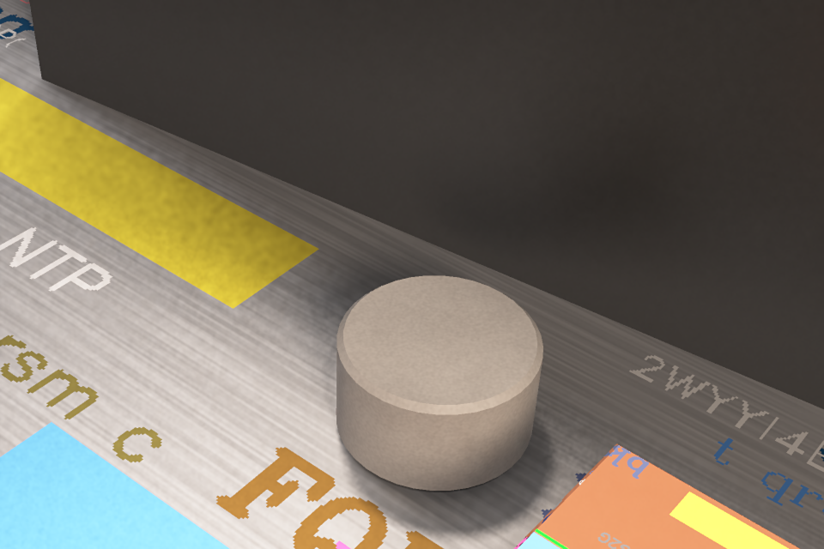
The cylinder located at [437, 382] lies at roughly 0.250 metres from the camera.
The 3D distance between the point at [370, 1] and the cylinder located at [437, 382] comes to 0.097 metres.
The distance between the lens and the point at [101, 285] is 0.307 metres.
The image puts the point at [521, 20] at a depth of 0.275 metres.
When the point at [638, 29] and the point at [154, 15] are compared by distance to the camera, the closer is the point at [638, 29].
